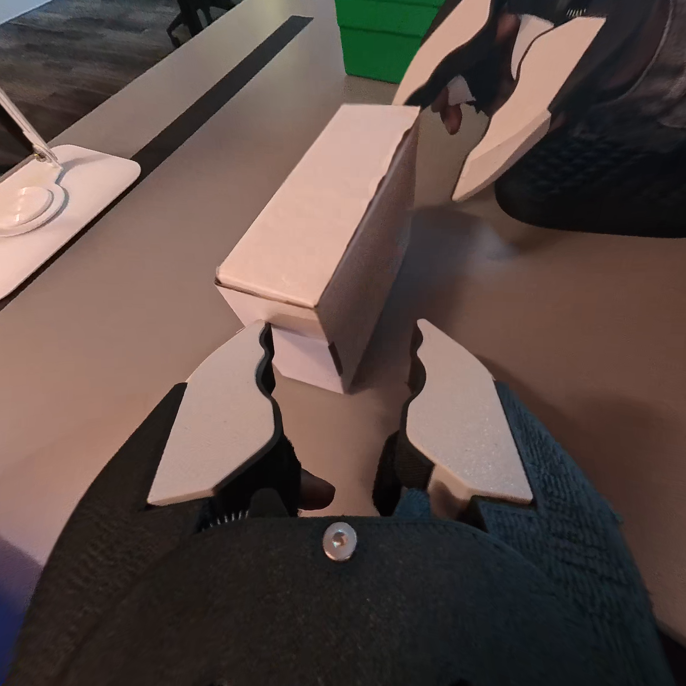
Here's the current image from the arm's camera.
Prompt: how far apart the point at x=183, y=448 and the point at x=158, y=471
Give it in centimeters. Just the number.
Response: 0.7

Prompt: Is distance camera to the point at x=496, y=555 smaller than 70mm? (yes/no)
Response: yes

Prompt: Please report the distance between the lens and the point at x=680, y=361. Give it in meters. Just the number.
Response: 0.203

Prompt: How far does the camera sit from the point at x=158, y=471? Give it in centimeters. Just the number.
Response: 6.5

